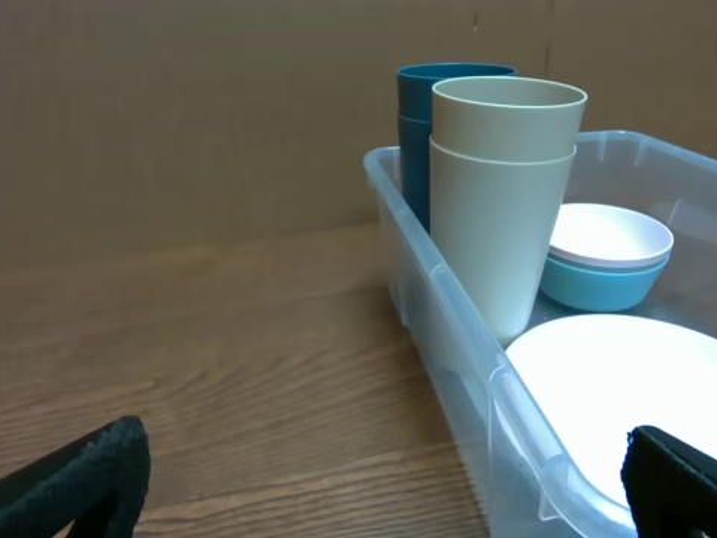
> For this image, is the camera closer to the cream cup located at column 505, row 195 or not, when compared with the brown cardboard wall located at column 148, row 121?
Yes
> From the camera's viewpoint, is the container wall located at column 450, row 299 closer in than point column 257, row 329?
Yes
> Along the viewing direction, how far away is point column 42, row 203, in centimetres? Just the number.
55.7
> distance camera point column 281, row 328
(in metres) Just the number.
0.440
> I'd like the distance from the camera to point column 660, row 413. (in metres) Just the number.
0.290
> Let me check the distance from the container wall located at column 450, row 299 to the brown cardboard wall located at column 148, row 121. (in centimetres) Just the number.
44.1
